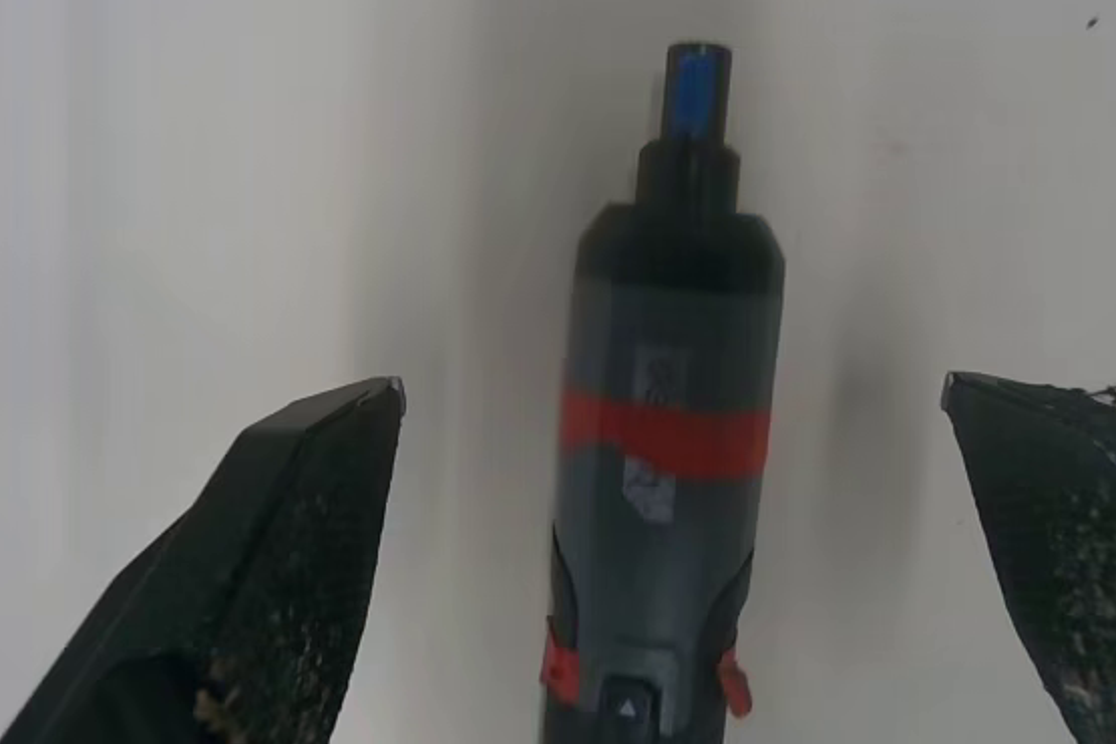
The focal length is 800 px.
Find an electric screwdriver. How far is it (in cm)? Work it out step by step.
Location: (680, 274)
Opposite edges: (562, 420), (766, 436)
Apparent span = sqrt((766 - 562)**2 + (436 - 420)**2) = 205 px
True span ~ 3.0 cm
Depth = focal length * true span / apparent span = 800 * 3.0 / 205 = 11.7 cm
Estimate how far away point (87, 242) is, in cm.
14.4
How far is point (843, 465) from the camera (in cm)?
12.8
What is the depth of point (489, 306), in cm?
13.6
